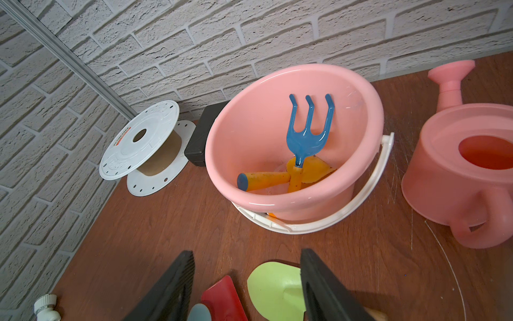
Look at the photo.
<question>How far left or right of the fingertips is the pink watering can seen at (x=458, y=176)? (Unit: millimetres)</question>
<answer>right: 204 millimetres</answer>
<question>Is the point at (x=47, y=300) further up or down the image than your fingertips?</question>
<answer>down</answer>
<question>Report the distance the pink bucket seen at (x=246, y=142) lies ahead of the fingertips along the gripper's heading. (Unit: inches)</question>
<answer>roughly 9.1 inches</answer>
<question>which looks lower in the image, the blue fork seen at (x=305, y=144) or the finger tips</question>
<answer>the finger tips</answer>
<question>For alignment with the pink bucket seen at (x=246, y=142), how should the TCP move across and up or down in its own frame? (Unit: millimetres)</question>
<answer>left: 7 millimetres / down: 29 millimetres</answer>
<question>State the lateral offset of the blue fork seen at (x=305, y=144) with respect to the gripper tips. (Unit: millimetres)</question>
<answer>right: 89 millimetres</answer>
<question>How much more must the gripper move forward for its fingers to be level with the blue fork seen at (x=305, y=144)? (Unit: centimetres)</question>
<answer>roughly 20.8 centimetres</answer>
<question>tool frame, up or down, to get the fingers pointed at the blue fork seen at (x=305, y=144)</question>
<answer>down</answer>
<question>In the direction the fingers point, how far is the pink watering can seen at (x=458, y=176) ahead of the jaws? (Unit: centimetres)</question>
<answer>roughly 8.9 centimetres</answer>
